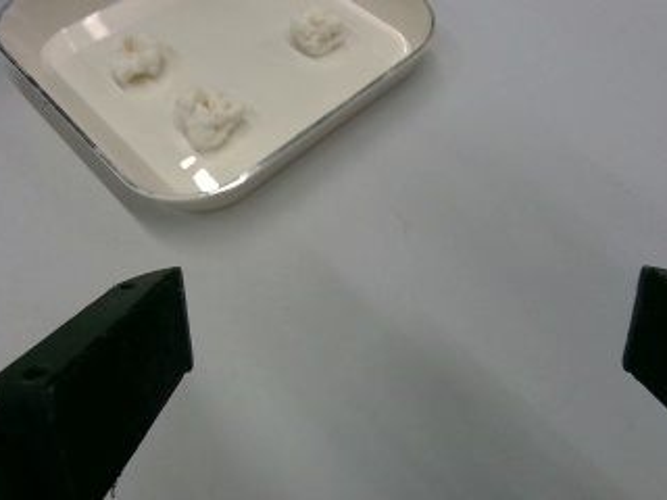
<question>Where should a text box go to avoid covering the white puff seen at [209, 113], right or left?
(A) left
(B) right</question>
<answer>B</answer>
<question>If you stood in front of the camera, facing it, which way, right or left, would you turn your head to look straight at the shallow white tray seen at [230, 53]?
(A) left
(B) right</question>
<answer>B</answer>
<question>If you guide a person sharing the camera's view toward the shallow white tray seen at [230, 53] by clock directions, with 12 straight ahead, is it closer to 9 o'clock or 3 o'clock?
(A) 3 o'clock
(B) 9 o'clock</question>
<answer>B</answer>
